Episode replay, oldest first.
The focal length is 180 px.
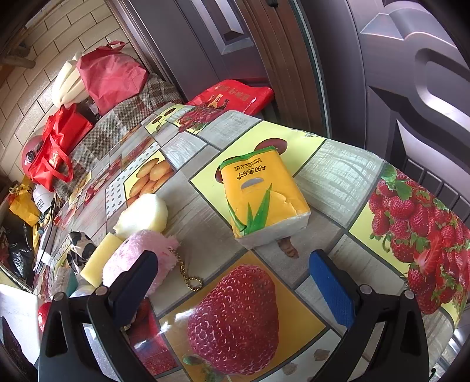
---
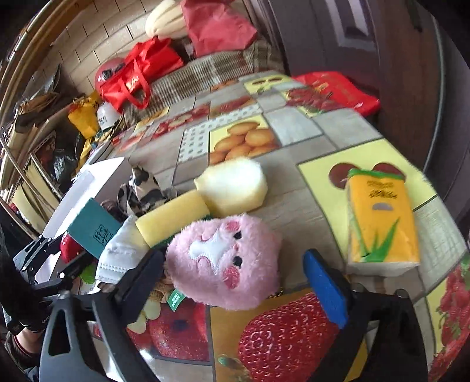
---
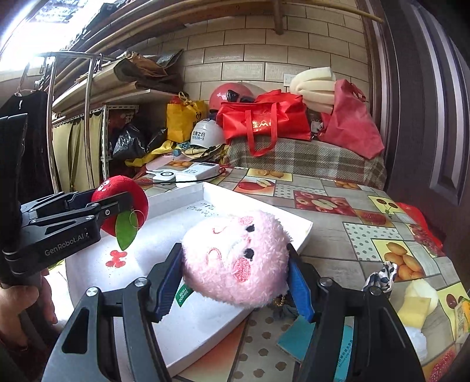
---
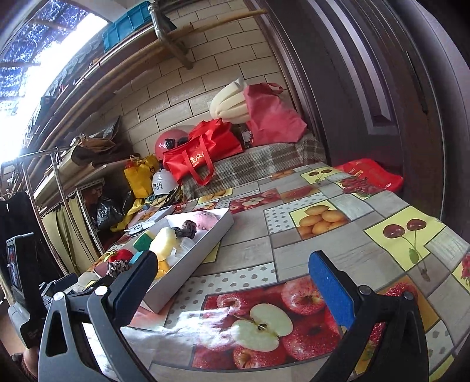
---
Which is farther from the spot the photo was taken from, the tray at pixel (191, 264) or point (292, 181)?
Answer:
Point (292, 181).
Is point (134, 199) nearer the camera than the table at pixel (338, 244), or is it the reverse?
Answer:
The table at pixel (338, 244).
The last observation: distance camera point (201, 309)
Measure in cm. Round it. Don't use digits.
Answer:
Twenty-one centimetres.
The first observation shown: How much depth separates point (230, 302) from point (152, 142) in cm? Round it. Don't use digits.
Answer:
Twenty-five centimetres.
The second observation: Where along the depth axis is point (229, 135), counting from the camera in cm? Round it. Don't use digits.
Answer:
Twenty-seven centimetres.
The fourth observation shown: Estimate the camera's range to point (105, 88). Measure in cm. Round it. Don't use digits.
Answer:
Seventy-six centimetres.
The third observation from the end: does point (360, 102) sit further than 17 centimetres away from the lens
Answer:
Yes.
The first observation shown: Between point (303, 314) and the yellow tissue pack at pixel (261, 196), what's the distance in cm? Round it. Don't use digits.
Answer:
Eight centimetres.
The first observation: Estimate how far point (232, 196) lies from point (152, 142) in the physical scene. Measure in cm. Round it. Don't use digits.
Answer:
Thirty-two centimetres.
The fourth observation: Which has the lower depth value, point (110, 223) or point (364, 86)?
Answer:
Point (364, 86).
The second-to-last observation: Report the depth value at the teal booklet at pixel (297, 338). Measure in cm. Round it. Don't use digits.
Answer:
Eleven centimetres.
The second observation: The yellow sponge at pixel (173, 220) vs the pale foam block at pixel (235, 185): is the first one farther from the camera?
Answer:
No.
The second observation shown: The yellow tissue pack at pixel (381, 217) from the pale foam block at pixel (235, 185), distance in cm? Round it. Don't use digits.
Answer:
Twelve centimetres.
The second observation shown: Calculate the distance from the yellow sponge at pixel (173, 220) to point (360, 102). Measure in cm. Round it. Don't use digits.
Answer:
Fifty-eight centimetres.
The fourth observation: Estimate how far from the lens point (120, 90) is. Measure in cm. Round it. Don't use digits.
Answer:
One hundred eight centimetres.
